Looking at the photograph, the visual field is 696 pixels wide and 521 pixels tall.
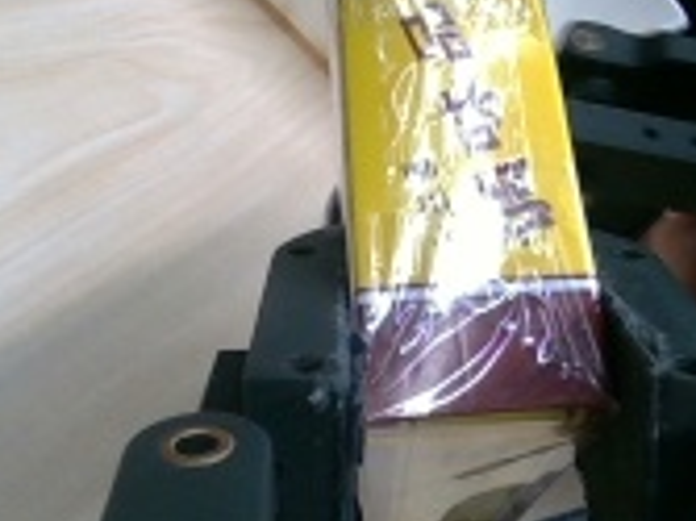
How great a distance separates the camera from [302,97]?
359mm

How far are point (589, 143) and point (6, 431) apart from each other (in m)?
0.14

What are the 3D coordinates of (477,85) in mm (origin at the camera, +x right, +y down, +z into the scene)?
(15, -20, 101)

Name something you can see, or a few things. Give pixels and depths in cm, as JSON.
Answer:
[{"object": "packet", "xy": [456, 177], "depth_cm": 9.5}]

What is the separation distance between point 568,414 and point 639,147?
0.357 feet

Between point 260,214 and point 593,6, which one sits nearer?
point 260,214

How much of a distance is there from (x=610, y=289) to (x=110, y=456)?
0.15 metres

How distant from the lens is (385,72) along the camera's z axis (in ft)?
0.33

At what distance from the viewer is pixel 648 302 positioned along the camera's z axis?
8.8 centimetres

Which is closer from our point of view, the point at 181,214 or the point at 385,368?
the point at 385,368

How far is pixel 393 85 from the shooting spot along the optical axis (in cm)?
10.0

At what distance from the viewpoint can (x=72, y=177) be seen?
26.5 centimetres

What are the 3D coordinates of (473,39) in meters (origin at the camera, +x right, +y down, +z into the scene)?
(0.015, -0.026, 0.105)

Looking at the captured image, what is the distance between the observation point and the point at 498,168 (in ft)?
0.31

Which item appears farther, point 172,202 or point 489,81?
point 172,202

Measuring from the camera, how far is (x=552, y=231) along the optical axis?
0.303 feet

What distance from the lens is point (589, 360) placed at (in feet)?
0.28
